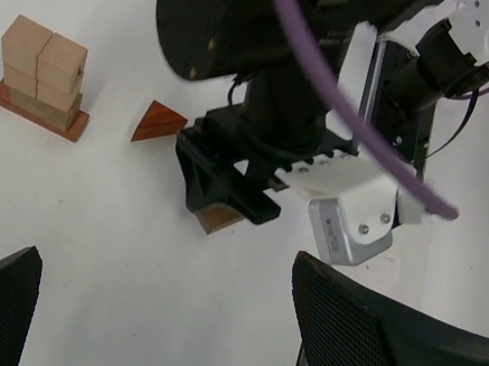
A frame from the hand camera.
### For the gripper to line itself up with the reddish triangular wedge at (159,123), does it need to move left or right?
left

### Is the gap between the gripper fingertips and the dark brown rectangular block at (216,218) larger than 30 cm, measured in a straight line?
no

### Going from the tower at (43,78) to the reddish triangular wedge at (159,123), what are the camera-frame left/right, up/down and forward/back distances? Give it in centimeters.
9.3 cm to the right, 2.2 cm down, 8.4 cm forward

